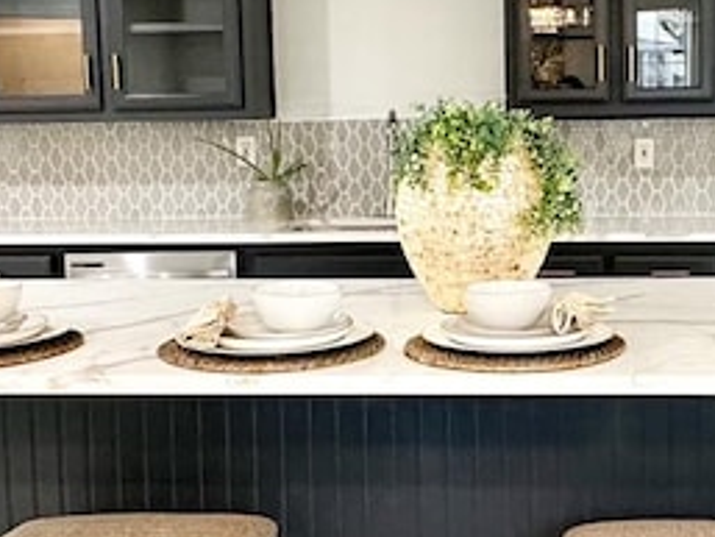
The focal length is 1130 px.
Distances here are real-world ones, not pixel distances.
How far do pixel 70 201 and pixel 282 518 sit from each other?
2.92 meters

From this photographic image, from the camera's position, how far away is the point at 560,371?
166cm

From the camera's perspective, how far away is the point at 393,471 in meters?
2.09

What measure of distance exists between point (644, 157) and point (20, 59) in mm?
2415

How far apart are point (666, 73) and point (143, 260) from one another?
2.00 meters

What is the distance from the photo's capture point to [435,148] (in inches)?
77.2

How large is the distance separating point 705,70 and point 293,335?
262cm

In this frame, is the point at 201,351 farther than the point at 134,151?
No

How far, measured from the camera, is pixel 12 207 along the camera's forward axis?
484cm

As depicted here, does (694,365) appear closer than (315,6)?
Yes

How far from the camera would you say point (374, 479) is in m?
2.10

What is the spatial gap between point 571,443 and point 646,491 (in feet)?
0.52

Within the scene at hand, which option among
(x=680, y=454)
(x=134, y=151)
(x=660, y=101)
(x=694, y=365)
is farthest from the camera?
(x=134, y=151)

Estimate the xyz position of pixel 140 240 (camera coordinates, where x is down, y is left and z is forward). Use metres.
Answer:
(-0.10, 0.75, 4.12)

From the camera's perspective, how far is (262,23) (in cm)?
426

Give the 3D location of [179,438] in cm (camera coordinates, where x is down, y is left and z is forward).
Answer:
(31, 32, 217)

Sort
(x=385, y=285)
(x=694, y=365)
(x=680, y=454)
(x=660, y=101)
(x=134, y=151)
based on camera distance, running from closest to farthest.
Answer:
(x=694, y=365), (x=680, y=454), (x=385, y=285), (x=660, y=101), (x=134, y=151)

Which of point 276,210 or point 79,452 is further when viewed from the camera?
point 276,210

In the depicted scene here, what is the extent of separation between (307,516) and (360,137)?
2627 millimetres

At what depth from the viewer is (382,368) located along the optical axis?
173 centimetres

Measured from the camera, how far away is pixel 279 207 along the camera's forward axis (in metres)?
4.45

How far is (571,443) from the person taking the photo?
2012mm

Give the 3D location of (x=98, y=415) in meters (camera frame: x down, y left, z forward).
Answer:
(0.27, 0.47, 2.19)
